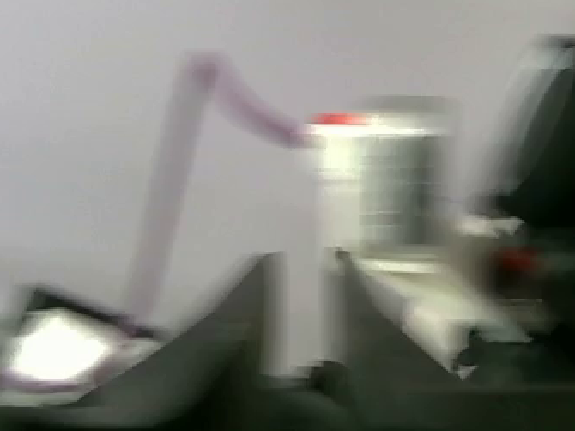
If I'm looking through this camera, how far away is the surface at (45,9), in metres? Just the number.
0.536
the depth at the surface at (160,263), in metres? Just the number.
0.671
Find the depth of the surface at (112,248). Answer in metres. Just the number.
0.661
I'd like to know the distance between the surface at (556,265) and the surface at (553,157). Answer in metres. Just the number.
0.027
What is the Euclidean distance between the surface at (112,248) and the surface at (47,148), in metres? Just the number.
0.115
Distance from camera: which is greater, the surface at (553,157) or the surface at (47,148)?
surface at (47,148)
